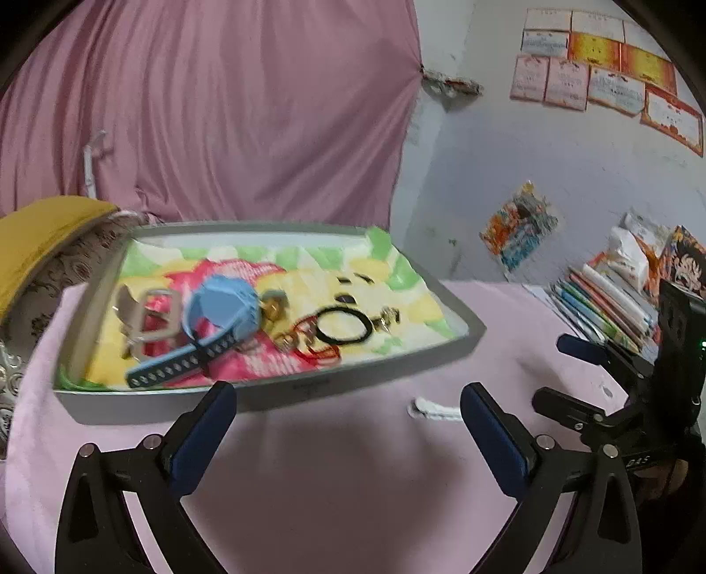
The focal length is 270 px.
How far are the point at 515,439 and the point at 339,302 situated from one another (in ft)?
0.73

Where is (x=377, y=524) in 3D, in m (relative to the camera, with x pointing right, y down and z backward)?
(0.016, 0.119, -0.113)

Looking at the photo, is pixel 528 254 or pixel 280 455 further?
pixel 528 254

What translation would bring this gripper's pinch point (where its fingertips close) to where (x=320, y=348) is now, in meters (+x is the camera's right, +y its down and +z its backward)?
(-0.022, -0.003, -0.083)

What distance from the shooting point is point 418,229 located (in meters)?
1.51

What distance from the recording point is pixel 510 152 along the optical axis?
34.92 inches

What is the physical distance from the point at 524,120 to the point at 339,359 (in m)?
1.27

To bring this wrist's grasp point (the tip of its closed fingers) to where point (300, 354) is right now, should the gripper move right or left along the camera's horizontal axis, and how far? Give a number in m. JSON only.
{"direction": "left", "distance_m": 0.036}

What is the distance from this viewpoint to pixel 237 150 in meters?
0.97

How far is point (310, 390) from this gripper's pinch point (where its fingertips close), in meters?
0.04

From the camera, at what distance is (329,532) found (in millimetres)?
105

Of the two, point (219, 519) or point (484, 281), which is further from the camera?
point (484, 281)

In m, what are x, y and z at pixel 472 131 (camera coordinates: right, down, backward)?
(0.623, -0.886, -1.051)

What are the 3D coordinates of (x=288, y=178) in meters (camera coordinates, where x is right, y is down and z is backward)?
(-0.277, -0.598, -1.135)

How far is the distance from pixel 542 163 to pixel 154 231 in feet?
4.01

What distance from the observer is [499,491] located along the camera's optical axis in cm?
13.8

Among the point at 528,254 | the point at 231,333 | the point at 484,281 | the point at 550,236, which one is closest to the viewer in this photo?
the point at 231,333

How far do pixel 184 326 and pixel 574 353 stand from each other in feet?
1.05

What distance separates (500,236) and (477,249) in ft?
0.47

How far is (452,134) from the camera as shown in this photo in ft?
3.87

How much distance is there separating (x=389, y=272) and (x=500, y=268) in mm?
911

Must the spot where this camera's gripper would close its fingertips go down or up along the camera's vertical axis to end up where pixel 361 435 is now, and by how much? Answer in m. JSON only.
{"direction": "down", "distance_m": 0.048}

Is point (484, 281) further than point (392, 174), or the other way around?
point (392, 174)

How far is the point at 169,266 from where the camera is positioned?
0.831 ft

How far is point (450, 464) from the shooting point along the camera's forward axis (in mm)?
154

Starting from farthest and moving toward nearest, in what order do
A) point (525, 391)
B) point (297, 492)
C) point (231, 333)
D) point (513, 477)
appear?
point (525, 391)
point (231, 333)
point (297, 492)
point (513, 477)

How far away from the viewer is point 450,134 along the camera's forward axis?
118.3 centimetres
